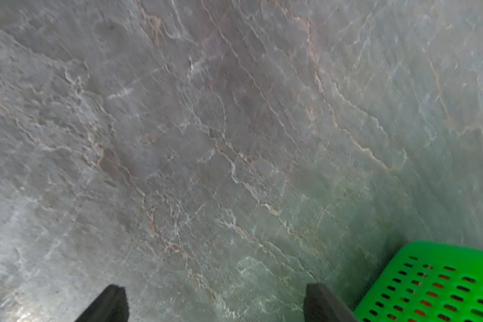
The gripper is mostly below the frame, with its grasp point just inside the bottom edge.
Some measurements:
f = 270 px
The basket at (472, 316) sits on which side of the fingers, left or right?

right

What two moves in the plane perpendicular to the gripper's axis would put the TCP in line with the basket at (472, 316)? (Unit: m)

right 0.145 and down 0.056

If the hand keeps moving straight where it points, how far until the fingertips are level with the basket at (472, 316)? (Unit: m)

0.031

